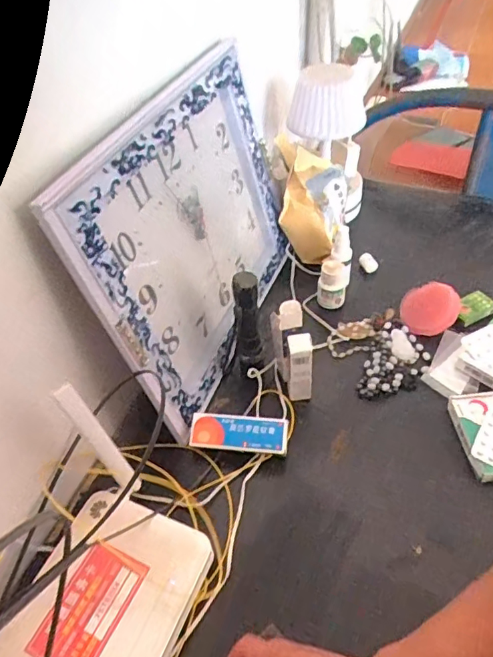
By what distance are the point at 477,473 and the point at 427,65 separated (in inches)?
61.61

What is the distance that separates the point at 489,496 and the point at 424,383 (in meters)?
0.146

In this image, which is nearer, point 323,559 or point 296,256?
point 323,559

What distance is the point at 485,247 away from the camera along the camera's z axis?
84.2 centimetres

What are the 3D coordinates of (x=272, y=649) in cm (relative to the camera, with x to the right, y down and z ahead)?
(2.1, 25.1, 39.2)

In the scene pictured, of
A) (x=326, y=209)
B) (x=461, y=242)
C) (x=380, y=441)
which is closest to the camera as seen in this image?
(x=380, y=441)

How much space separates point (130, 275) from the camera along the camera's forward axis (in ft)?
1.645

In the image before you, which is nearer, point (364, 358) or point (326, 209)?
point (364, 358)

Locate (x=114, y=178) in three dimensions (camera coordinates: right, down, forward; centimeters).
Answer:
(-11.7, -13.3, 44.6)

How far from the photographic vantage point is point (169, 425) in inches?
22.04

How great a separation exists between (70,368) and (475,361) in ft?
1.535

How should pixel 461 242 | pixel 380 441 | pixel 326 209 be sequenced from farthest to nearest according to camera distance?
pixel 461 242 > pixel 326 209 > pixel 380 441

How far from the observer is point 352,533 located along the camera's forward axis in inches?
19.89

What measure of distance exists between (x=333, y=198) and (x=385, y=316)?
192mm

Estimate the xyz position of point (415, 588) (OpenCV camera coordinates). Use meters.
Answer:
(0.155, 0.240, 0.463)

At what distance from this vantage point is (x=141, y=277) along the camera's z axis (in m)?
0.520

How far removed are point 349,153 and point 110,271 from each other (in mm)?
518

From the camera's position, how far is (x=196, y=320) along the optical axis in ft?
2.005

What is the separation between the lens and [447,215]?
872 mm

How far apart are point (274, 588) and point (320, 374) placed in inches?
10.15

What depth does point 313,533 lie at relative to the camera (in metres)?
0.506

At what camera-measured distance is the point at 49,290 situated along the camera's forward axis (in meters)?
0.445

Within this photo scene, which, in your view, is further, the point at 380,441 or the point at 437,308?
the point at 437,308
